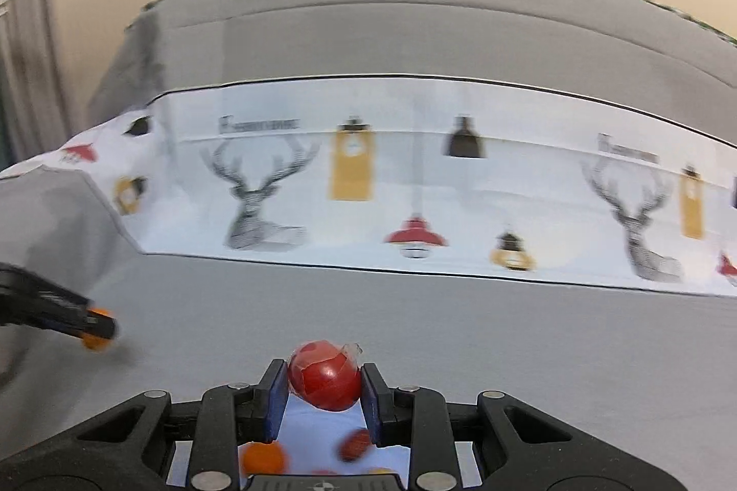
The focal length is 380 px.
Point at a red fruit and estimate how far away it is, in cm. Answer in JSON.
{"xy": [325, 380], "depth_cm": 13.1}
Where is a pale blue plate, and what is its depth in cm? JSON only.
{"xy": [307, 429], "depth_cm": 30.3}
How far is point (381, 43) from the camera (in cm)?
49.3
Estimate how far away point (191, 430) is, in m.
0.086
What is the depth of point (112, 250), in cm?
49.9
